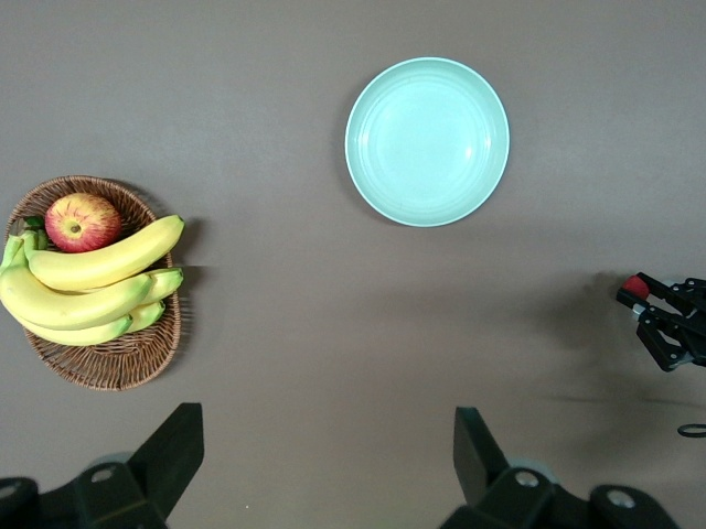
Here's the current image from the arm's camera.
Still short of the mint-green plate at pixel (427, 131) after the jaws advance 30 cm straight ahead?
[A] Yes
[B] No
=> A
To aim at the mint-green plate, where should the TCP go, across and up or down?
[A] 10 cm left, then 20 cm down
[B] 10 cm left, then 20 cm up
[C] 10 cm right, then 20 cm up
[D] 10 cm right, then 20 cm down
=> C
